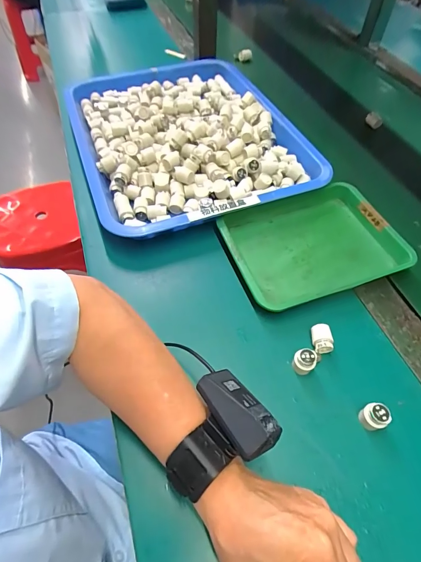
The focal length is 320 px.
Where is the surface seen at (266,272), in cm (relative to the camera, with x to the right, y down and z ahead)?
(7.1, -1.1, 40.7)

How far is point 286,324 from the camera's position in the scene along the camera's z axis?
0.36 meters

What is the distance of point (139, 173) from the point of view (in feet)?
1.54

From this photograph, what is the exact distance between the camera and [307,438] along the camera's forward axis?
302 millimetres

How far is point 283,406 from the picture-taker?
319mm

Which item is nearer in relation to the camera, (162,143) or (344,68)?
(162,143)

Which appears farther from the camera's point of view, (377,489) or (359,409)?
(359,409)

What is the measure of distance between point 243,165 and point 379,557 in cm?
45.9

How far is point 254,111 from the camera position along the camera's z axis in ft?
1.89

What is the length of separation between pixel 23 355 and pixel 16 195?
0.88 m

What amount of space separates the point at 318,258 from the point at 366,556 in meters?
0.30

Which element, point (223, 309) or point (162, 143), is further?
point (162, 143)

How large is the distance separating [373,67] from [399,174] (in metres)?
0.33

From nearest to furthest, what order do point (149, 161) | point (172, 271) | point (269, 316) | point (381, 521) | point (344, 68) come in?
point (381, 521), point (269, 316), point (172, 271), point (149, 161), point (344, 68)

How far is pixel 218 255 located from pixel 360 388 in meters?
0.22

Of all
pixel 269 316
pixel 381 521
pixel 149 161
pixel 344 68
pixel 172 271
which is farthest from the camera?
pixel 344 68

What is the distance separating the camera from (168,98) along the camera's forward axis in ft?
2.04

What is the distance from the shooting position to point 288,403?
32.0cm

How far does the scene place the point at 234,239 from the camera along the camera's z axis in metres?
0.44

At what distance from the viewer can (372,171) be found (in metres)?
0.74

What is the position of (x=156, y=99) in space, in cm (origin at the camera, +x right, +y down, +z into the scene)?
(-10.1, -34.1, 60.5)

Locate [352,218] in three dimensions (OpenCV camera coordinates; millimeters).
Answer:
(206, -90, 469)

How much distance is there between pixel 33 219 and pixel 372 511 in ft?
3.16
